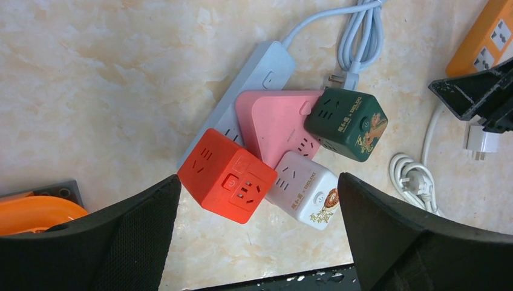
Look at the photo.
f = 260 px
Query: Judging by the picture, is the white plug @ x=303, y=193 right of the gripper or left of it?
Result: right
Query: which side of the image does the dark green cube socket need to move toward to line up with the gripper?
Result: left
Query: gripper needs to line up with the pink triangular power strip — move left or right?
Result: right
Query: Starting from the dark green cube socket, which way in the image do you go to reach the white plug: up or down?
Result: down
